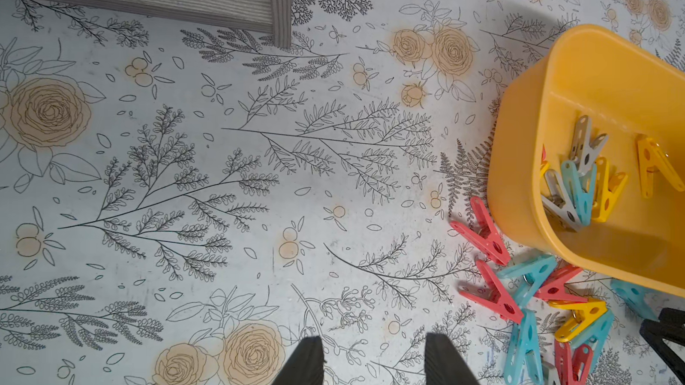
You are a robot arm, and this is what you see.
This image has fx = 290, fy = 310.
To put a marker next to the red clothespin located at (486, 241) on the side farthest from the yellow clothespin located at (655, 162), should it go on the left or right of the red clothespin located at (486, 241) in the photo? Left.
An arrow drawn on the photo from the yellow clothespin located at (655, 162) to the teal clothespin located at (524, 346) points which way horizontally, right or left? Left.
Nudging the red clothespin located at (486, 241) sideways with fingers on its left side in the camera's view: toward the gripper or away from the gripper? Away from the gripper.
